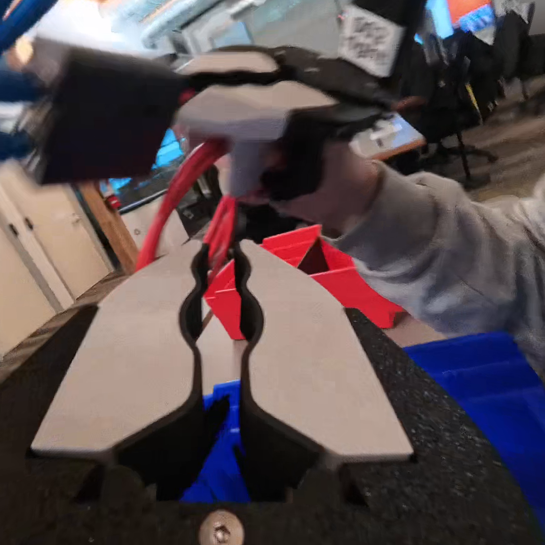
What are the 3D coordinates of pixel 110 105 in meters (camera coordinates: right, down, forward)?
(-0.058, -0.060, 0.127)

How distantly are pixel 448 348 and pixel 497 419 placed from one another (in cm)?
7.2

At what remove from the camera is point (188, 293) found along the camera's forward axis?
0.320ft

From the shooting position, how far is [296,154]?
214 mm

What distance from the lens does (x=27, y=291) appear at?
4.029 m

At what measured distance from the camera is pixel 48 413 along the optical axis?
0.063 meters

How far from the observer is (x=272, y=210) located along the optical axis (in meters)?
2.146

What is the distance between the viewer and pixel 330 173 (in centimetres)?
26.0

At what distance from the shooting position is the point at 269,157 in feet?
0.697

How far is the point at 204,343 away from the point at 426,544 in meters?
0.654

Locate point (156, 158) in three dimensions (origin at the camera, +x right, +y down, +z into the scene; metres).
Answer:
(-0.054, -0.053, 0.168)

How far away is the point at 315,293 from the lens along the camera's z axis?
0.104m

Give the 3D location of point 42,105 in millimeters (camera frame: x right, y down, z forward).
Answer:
(-73, -53, 109)

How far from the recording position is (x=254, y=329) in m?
0.092
